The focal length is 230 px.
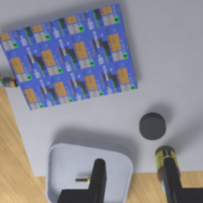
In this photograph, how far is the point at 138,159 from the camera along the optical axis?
1.588ft

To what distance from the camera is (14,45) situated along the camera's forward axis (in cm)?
40.5

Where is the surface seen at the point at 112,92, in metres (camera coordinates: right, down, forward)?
(0.020, -0.016, 0.415)

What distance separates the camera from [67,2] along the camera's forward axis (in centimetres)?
37.4

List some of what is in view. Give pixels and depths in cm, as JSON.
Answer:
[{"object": "book", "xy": [71, 58], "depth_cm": 40.0}, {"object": "bottle", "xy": [159, 157], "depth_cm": 43.6}, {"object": "cap", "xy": [152, 126], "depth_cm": 42.2}, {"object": "tray", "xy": [81, 167], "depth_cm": 51.0}]

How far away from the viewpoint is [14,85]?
0.43 m

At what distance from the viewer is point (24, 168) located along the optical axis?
21.14 inches

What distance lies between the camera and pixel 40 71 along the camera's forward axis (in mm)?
418

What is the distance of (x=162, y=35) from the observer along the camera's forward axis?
1.220 ft

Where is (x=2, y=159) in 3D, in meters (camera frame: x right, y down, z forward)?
(-0.216, 0.128, 0.533)

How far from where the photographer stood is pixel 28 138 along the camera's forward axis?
0.50 meters
